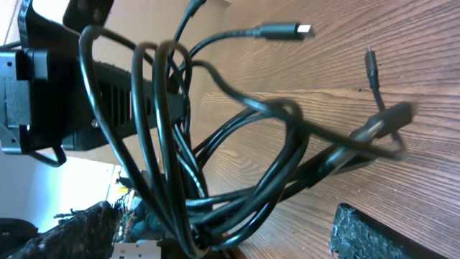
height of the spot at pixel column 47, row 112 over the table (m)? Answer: 0.326 meters
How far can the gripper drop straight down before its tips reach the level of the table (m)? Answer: 0.235 meters
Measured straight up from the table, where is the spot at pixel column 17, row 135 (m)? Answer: 0.334 meters
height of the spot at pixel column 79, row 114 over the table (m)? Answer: 0.308 meters
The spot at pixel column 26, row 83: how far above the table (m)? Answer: 0.337 meters
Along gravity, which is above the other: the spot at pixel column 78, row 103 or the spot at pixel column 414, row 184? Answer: the spot at pixel column 78, row 103
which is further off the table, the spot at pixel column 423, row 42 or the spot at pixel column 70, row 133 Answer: the spot at pixel column 70, row 133
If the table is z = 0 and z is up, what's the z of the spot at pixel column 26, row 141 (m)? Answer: 0.330 meters
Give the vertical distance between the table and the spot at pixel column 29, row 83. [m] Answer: 0.335 meters
